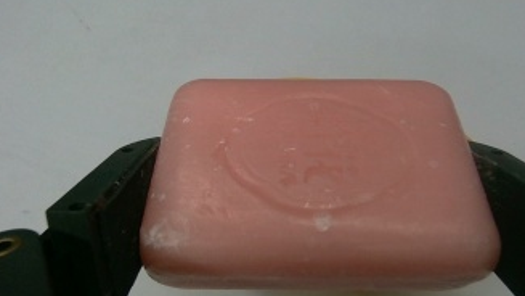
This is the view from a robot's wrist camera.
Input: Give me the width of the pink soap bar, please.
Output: Roughly 4.9 centimeters.
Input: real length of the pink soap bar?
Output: Roughly 7.2 centimeters.
